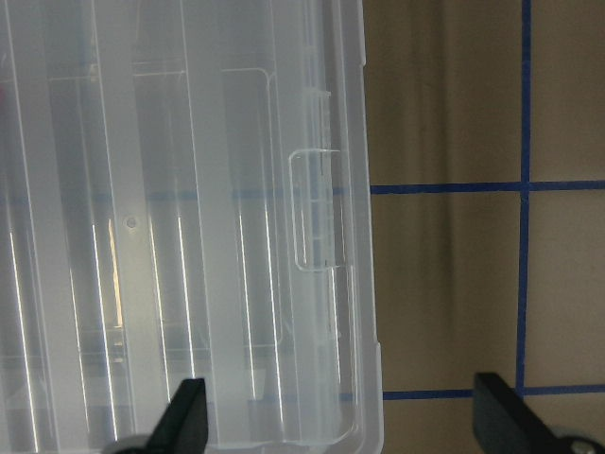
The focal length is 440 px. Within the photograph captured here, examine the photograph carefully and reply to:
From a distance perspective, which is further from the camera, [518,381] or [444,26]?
[518,381]

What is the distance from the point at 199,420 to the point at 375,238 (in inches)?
14.90

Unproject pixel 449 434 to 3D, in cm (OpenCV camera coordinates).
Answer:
(17.1, 24.5, 51.9)

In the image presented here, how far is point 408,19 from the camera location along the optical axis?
1.555 feet

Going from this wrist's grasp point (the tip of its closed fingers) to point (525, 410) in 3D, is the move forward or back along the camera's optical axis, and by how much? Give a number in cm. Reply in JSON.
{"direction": "back", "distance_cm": 4.1}

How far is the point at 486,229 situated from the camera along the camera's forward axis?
0.50m

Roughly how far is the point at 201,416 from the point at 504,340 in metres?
0.46

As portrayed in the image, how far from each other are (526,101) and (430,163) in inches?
4.88

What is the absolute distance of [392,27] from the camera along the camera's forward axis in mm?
475

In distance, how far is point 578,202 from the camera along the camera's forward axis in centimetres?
49.5

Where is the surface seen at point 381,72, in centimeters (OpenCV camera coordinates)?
(8.4, -16.8, 47.9)

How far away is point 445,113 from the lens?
484 mm

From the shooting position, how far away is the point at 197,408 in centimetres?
13.4

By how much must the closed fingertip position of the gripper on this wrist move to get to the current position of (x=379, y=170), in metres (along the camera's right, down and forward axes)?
(0.072, -0.120, 0.328)

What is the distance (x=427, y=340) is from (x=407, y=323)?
3.2cm

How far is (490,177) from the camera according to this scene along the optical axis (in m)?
0.49

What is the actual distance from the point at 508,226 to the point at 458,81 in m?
0.17

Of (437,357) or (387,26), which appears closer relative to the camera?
(387,26)

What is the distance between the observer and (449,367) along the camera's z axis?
0.51 meters

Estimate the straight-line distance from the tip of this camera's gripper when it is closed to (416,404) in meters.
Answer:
0.40

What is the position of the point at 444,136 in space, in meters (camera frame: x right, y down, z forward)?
(0.155, -0.100, 0.486)

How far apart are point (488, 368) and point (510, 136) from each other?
266mm

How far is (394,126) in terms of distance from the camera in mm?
484

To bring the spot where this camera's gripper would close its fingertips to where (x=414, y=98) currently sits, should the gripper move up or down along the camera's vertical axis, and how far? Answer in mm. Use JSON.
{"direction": "up", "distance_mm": 198}
